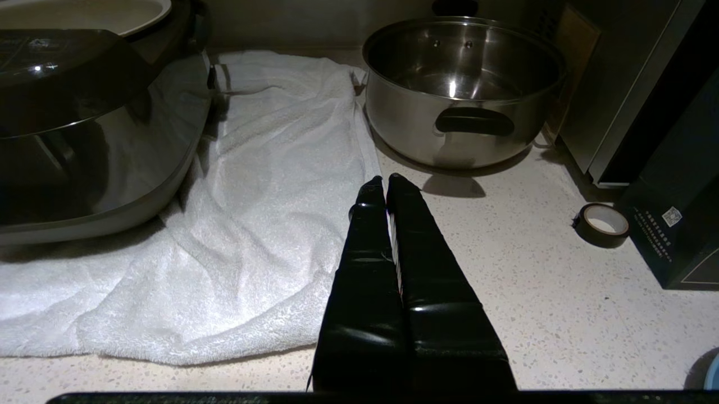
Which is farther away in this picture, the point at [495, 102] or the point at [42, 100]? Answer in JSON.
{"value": "point at [495, 102]"}
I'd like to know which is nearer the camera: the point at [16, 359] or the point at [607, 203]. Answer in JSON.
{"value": "point at [16, 359]"}
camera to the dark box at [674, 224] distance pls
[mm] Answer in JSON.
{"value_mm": 333}
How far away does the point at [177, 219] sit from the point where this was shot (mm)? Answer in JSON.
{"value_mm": 388}
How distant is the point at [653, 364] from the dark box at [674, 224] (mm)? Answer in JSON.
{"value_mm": 130}
